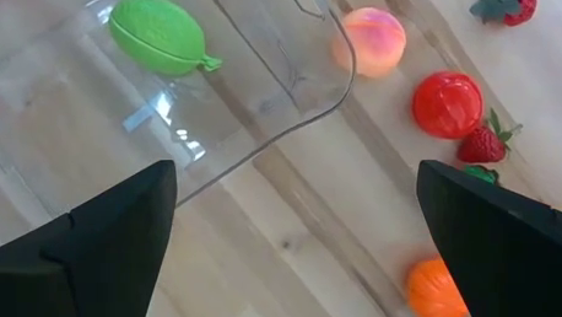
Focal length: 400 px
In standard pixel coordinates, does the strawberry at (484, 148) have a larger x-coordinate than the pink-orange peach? yes
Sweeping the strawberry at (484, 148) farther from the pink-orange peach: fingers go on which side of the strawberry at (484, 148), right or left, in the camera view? left
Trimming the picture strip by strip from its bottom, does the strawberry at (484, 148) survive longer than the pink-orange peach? no
